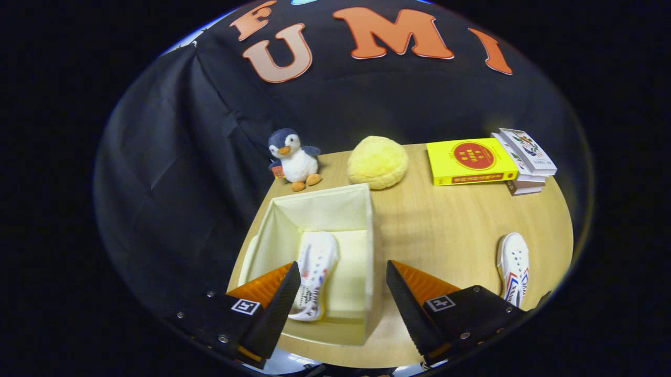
[request] Tell me the distance from the viewpoint to the surface at (x=227, y=152). Round it. Say it as you would aloud.
[reply] twenty-nine inches
[request] Work out how much farther the surface at (x=239, y=147) lies from the camera than the surface at (x=350, y=75) does. Round it. Say it as you would aloud.
[reply] twelve inches
[request] Please give distance of the surface at (x=239, y=147) from the surface at (x=350, y=75). Round it. Say it as you would aloud.
[reply] twenty-seven inches
